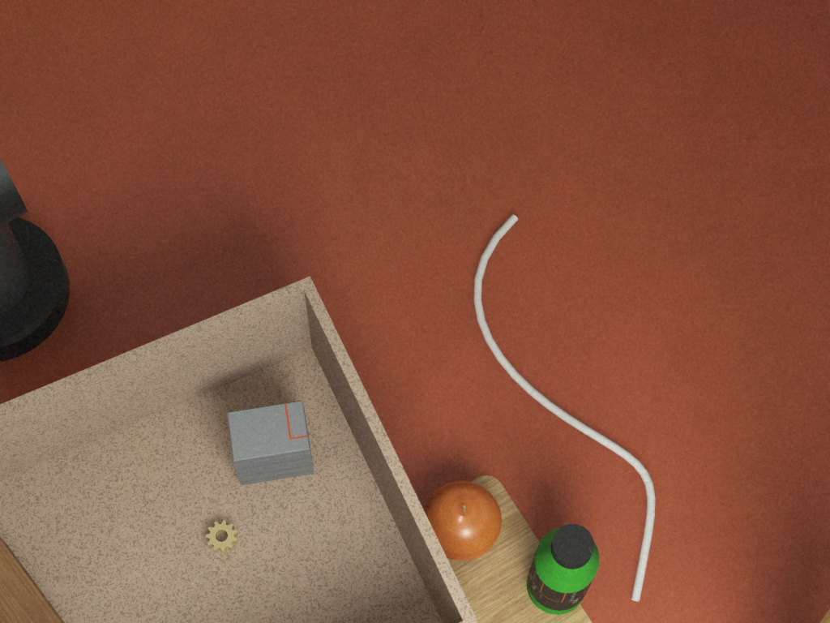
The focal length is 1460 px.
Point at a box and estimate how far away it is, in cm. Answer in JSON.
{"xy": [270, 443], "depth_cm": 113.1}
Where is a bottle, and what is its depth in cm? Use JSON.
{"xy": [562, 569], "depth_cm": 105.4}
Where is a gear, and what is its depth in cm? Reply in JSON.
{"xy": [225, 543], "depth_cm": 115.4}
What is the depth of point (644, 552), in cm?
116.2
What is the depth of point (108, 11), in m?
1.376
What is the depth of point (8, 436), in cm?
111.8
